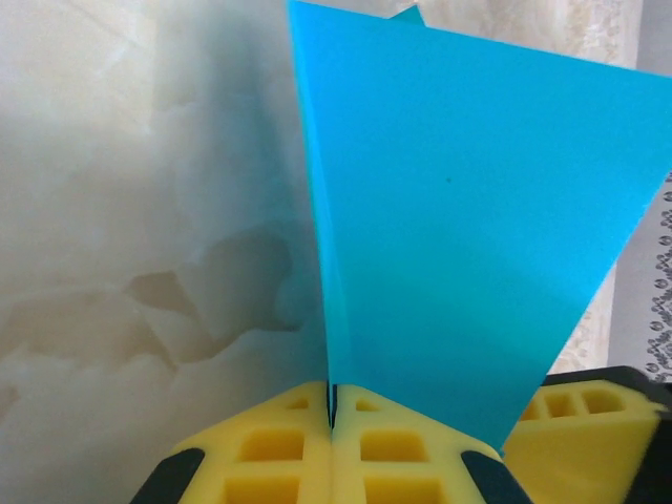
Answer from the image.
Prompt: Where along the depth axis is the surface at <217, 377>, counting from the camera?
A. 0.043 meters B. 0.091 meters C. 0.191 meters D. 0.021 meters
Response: B.

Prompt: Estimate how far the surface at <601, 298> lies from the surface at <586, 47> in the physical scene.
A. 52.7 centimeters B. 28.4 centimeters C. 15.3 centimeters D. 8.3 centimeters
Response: B.

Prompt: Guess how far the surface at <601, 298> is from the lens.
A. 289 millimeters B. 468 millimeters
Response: B.

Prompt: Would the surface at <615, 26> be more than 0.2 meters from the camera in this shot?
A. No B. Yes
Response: B.

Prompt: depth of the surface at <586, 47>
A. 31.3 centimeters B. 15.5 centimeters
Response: A.

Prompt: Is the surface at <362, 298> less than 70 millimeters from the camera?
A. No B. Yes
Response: A.

